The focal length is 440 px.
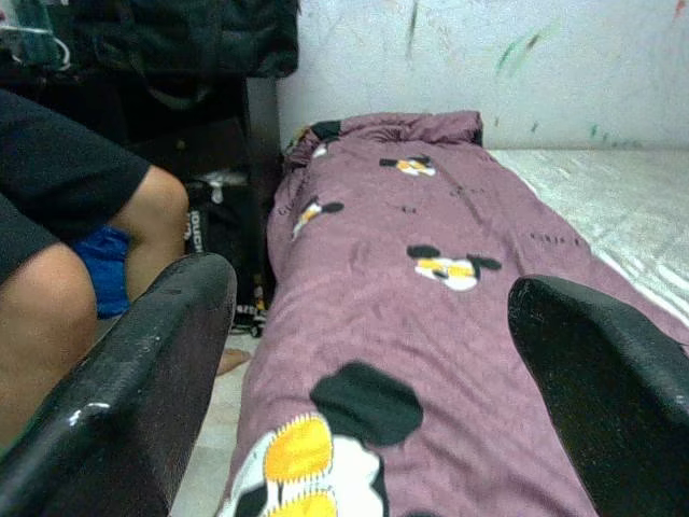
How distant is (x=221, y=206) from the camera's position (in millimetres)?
1121

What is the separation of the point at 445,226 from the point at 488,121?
2.436 ft

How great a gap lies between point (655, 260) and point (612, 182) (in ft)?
1.424

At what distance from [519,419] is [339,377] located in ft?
0.582

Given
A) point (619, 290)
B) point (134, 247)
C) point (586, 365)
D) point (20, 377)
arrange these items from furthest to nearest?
point (134, 247)
point (619, 290)
point (20, 377)
point (586, 365)

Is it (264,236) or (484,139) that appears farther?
(484,139)

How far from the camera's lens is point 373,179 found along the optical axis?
100.5 centimetres

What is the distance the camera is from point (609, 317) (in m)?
0.071

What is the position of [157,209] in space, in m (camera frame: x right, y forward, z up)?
(-0.346, 0.808, 0.089)

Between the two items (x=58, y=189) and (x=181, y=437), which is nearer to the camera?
(x=181, y=437)

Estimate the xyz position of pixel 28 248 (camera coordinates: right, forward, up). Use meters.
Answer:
(-0.362, 0.501, 0.011)

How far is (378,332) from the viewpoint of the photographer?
52.7cm

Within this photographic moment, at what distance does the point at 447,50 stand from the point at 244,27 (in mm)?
655

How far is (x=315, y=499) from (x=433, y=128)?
3.649 feet

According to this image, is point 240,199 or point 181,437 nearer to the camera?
point 181,437

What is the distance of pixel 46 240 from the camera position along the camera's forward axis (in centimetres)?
52.3

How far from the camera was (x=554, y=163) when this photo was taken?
1.250 m

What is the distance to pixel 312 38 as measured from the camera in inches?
50.23

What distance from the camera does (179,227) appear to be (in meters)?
0.849

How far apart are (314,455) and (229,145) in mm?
826

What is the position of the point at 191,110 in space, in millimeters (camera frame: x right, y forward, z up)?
(-345, 981, 330)

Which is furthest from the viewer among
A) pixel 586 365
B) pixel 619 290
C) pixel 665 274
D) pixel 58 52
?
pixel 58 52

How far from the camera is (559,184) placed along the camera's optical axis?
1.075 meters
